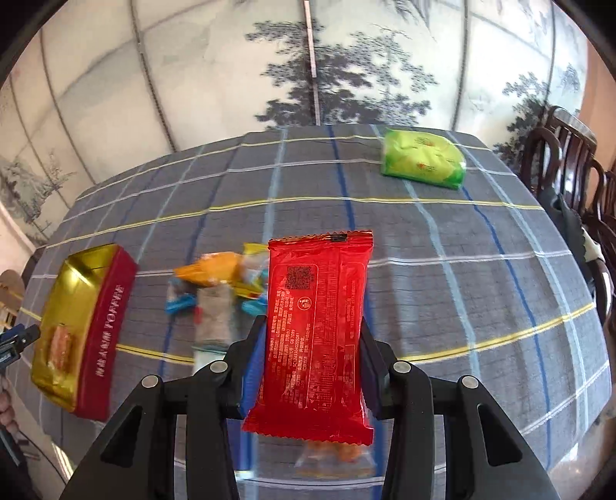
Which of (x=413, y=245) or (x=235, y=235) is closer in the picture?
(x=413, y=245)

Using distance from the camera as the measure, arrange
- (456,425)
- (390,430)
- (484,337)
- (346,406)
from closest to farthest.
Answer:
(456,425) < (346,406) < (390,430) < (484,337)

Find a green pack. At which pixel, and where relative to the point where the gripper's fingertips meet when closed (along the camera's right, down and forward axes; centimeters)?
(422,158), offset (17.0, -19.2, 17.5)

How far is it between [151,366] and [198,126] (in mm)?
704

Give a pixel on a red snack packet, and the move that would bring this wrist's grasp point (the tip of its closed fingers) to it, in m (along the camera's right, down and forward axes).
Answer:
(320, 331), offset (0.004, -0.004, -0.024)

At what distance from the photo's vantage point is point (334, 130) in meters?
0.469

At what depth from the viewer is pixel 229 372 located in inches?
2.87

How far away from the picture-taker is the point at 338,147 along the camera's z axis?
1.365 feet

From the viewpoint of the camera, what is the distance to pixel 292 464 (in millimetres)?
139

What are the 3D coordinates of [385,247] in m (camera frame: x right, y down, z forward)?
(0.088, -0.015, 0.262)

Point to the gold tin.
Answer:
[96, 319]

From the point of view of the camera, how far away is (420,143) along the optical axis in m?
0.311

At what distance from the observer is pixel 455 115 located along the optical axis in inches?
23.44

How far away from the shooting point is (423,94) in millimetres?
543

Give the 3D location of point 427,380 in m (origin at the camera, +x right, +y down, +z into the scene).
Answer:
(0.040, 0.041, 0.066)

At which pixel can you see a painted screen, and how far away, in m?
[308,77], 0.497 m

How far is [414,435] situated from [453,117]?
0.918m

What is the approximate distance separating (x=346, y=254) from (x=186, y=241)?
0.260m

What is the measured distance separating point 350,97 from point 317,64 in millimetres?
139

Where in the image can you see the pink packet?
[60,346]

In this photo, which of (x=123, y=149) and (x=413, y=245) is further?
(x=123, y=149)

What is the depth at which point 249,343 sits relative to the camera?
92mm
